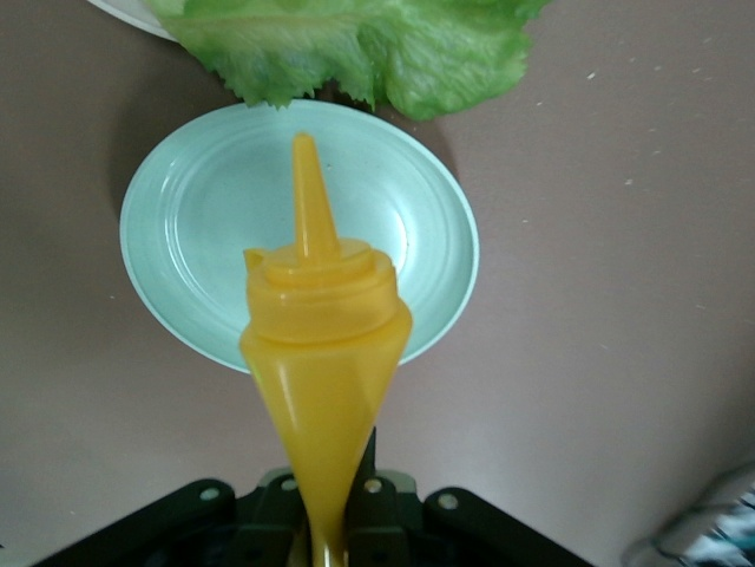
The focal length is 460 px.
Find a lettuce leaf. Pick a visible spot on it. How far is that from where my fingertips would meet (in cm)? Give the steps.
Where the fingertips would meet: at (350, 452), depth: about 16.4 cm
Lettuce leaf: at (354, 47), depth: about 18.8 cm
Forward = object depth - fingertip depth = 18.8 - 16.4 = 2.4 cm
Right of the fingertips: about 0.0 cm
Down from the fingertips: about -15.8 cm
Total distance = sqrt(forward^2 + right^2 + down^2) = sqrt(2.4^2 + 0.0^2 + (-15.8)^2) = 16.0 cm
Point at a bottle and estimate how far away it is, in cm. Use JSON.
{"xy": [321, 354], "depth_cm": 11.4}
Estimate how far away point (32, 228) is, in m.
0.268
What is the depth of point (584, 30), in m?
0.212
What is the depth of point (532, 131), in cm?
24.2
